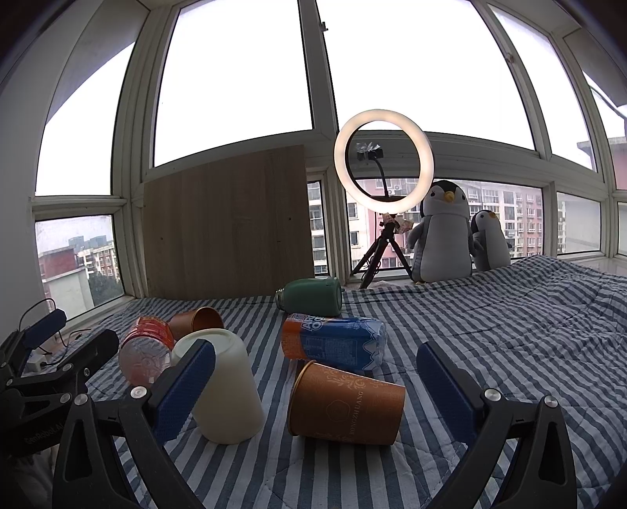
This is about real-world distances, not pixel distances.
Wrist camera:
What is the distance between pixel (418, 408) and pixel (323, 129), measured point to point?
Looks like 680 millimetres.

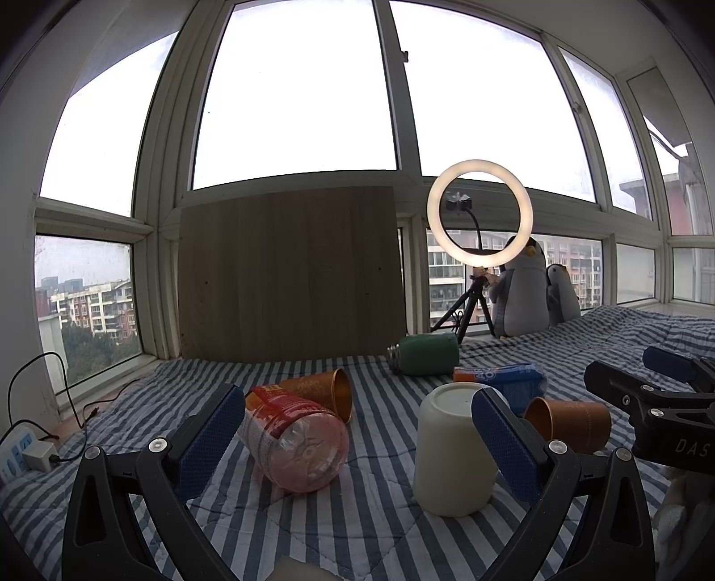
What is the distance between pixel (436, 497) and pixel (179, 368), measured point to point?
Looks like 564 millimetres.

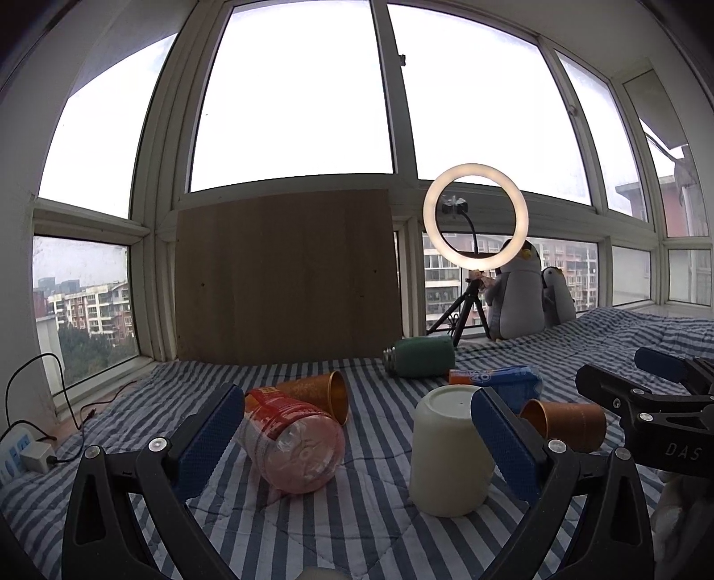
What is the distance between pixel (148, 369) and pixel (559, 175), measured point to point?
Looks like 1503 millimetres.

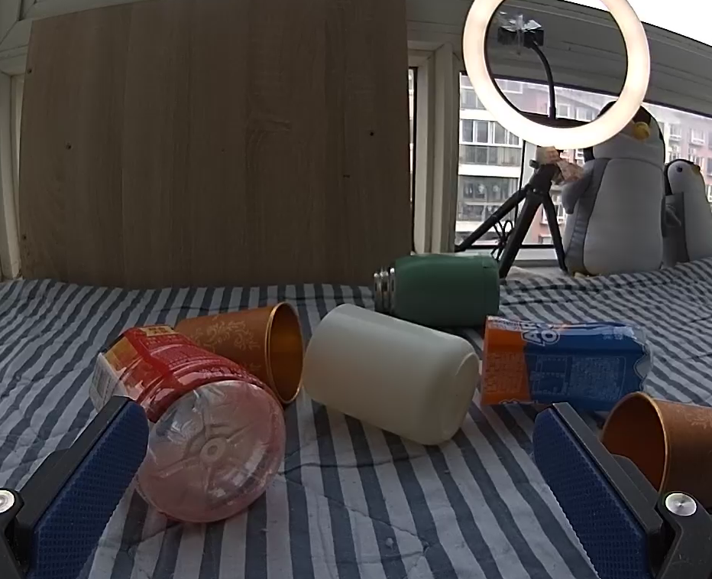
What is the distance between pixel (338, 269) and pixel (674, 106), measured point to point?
Looks like 714 millimetres.

